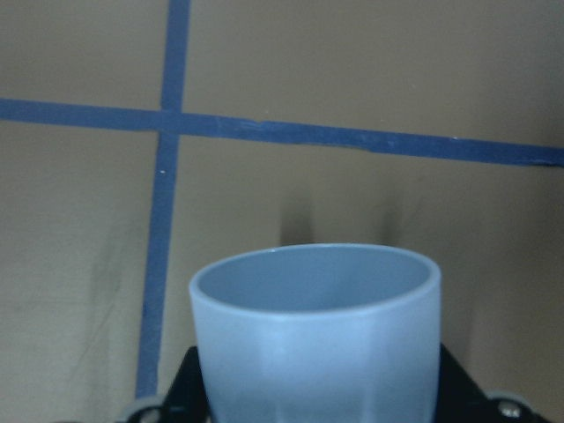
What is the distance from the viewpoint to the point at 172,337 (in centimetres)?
18.9

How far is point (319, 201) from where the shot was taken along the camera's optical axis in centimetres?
18.7

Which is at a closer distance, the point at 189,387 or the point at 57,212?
the point at 189,387

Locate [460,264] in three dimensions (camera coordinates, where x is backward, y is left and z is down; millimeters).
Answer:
(-187, -81, 24)

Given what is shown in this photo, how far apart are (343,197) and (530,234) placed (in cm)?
8.7

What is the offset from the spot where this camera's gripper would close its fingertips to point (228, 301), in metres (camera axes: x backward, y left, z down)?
(-0.009, 0.035, -0.021)

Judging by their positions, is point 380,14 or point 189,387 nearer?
point 189,387

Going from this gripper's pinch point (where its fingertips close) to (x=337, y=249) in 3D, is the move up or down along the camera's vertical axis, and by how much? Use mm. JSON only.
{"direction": "up", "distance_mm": 41}

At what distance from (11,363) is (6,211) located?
0.071 meters

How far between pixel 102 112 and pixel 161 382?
5.01 inches

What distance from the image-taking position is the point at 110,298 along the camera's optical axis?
0.189m

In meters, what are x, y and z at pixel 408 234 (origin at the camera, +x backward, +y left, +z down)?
(-0.187, -0.057, 0.010)

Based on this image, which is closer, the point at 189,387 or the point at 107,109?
the point at 189,387

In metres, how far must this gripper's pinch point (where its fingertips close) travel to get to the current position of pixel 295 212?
0.064

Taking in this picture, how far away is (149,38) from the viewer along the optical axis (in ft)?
0.612

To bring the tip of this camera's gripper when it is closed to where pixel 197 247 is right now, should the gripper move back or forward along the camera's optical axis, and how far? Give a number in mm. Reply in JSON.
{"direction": "forward", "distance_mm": 28}

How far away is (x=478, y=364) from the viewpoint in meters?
0.188

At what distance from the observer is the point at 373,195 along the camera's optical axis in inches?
7.35

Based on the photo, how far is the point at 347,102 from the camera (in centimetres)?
18.6

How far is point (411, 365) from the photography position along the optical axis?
12.9 cm

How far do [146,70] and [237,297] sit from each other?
0.111 meters

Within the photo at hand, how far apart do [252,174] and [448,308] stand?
0.109 m

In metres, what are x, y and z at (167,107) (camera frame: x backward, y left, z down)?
(-0.187, 0.053, -0.048)

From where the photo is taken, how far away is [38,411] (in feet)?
0.624

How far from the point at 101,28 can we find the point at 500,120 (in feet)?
0.613
